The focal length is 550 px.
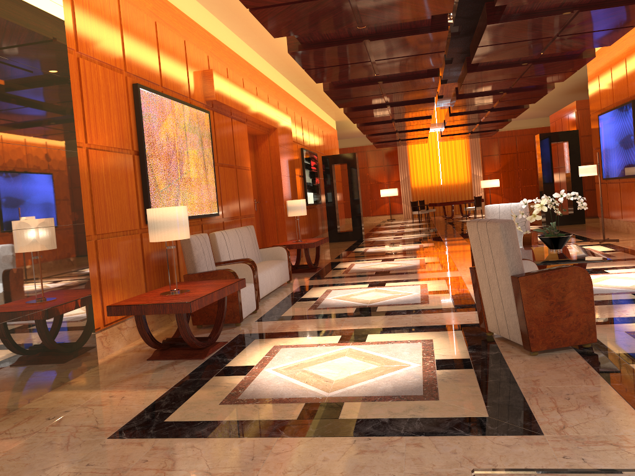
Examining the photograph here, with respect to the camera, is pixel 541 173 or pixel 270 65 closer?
pixel 270 65

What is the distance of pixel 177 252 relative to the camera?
640cm

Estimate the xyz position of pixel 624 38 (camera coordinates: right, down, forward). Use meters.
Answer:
(5.91, -3.41, 10.57)

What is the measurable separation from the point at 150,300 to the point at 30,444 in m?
1.48

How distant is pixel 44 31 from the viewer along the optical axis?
14.0 ft

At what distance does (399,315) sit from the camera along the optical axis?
18.1ft

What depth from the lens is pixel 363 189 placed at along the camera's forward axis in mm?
27141

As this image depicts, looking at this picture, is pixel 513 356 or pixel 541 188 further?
pixel 541 188

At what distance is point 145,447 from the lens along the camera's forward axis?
2879 millimetres

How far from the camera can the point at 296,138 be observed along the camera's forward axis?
13.3 m

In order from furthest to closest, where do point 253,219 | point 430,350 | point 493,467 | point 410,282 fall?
point 253,219, point 410,282, point 430,350, point 493,467

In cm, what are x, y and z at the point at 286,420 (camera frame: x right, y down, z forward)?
(-17, 115, 308)

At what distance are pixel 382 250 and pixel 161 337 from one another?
295 inches

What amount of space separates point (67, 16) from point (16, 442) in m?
3.38

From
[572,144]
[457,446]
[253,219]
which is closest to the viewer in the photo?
[457,446]

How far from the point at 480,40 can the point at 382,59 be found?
1439 millimetres

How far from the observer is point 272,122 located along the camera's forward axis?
10609mm

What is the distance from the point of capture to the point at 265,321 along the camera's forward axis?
5.75 meters

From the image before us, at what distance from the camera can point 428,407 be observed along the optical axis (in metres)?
3.09

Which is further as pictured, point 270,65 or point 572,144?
point 572,144

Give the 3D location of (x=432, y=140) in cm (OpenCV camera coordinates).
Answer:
(552, -363, 2637)

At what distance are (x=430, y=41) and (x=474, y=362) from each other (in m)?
5.14

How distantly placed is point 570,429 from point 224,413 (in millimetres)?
1883
